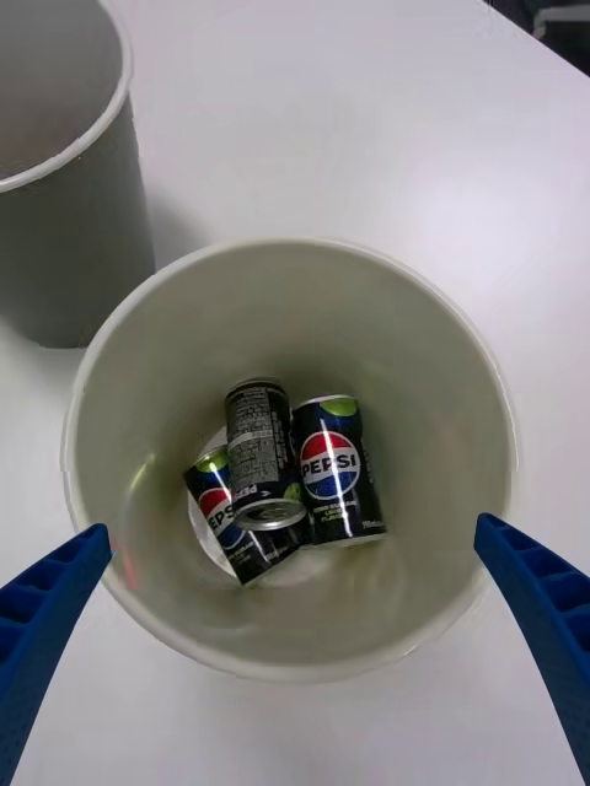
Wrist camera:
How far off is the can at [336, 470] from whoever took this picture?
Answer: 0.34 meters
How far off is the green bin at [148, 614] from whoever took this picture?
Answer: 0.19 meters
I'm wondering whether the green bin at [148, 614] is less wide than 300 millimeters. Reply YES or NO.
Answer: YES
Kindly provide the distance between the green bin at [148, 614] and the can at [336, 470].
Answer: 0.18 meters
